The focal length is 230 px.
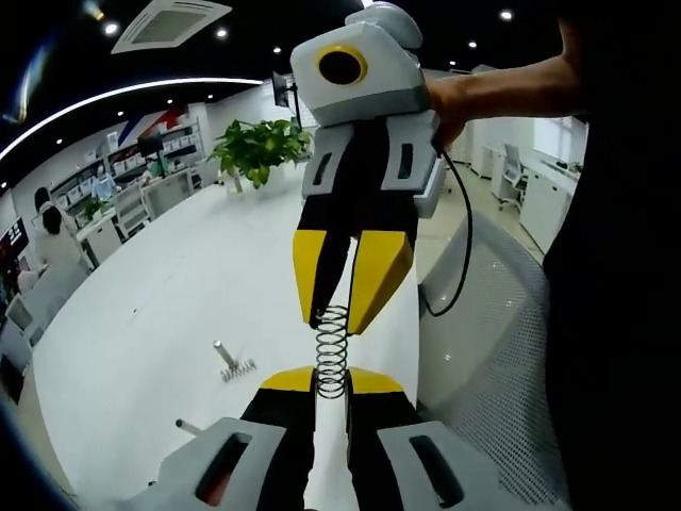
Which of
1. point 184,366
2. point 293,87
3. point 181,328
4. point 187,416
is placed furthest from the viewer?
point 293,87

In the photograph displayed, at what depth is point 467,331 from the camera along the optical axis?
0.825ft

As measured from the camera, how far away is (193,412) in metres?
0.209

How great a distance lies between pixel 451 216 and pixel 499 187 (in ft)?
3.501

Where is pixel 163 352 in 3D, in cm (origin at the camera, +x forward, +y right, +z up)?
(28.5, -29.9, -15.1)

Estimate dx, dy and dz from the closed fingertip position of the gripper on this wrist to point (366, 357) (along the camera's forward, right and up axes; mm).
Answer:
(165, 38, -63)

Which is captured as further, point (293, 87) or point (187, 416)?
point (293, 87)

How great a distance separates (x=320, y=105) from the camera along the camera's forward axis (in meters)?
0.117

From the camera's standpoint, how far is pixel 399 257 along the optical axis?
0.092m

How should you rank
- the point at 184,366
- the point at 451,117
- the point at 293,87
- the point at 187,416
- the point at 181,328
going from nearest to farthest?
the point at 451,117
the point at 187,416
the point at 184,366
the point at 181,328
the point at 293,87

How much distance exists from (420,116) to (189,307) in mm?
465

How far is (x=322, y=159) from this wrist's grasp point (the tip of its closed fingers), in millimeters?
127

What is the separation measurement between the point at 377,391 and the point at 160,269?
2.161 feet

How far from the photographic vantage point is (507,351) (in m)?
0.180

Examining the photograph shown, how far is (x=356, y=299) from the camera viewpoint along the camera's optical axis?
0.310ft

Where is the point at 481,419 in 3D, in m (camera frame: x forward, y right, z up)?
(0.153, 0.149, -0.158)

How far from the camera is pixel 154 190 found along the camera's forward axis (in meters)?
2.075

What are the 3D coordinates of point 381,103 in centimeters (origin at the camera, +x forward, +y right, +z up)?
(10.7, 2.7, 9.7)

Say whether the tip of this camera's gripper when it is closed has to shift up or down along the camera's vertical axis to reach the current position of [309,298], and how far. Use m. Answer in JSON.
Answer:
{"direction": "up", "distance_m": 0.043}

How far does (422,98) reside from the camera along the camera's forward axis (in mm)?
99

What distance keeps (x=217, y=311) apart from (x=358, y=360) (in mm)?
262

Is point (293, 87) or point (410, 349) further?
point (293, 87)

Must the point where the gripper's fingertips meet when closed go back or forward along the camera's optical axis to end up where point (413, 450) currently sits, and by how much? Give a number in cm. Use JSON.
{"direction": "back", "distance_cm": 7.2}

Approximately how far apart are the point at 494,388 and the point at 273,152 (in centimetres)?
85.3

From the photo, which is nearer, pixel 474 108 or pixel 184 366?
pixel 474 108

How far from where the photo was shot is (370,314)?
9.4cm

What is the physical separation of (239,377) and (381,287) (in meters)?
0.267
